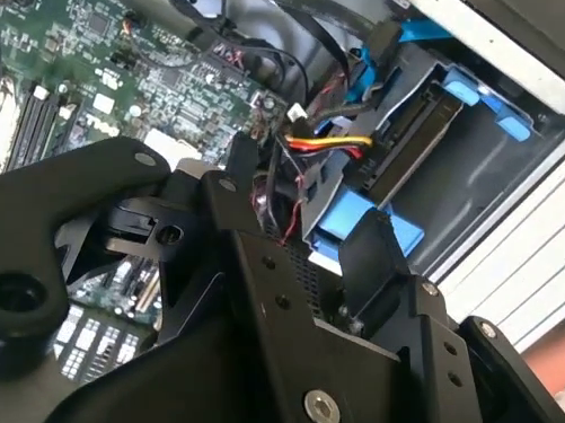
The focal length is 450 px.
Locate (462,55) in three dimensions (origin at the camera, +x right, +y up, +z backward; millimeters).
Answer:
(81, 70, -197)

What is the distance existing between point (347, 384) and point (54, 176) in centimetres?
6.8

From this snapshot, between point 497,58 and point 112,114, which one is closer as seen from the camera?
point 497,58

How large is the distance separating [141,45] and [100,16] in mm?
33

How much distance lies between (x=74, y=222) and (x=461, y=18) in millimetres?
155

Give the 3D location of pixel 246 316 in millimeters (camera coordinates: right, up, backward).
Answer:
(-6, -18, -79)

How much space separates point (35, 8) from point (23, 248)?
31.6 cm

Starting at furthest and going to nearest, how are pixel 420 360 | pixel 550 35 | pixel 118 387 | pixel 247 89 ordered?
pixel 247 89, pixel 550 35, pixel 420 360, pixel 118 387

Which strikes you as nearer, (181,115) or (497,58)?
(497,58)

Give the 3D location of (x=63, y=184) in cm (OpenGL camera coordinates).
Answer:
(-4.2, 0.5, -8.6)

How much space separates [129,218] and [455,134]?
0.237 metres

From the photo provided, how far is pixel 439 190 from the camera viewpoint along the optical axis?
27.2 cm

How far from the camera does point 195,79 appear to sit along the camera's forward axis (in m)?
0.334

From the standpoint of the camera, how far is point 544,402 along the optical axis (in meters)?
0.096

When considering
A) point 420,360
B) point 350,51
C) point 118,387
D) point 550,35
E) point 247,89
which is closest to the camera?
point 118,387

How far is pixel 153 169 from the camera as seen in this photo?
105mm

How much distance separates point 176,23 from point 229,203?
0.261 metres

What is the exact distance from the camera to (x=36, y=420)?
60 mm

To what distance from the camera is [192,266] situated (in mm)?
111

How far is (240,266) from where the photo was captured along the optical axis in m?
0.086

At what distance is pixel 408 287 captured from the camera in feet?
0.406

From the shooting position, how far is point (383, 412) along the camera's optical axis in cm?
8.0

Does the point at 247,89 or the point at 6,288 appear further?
the point at 247,89
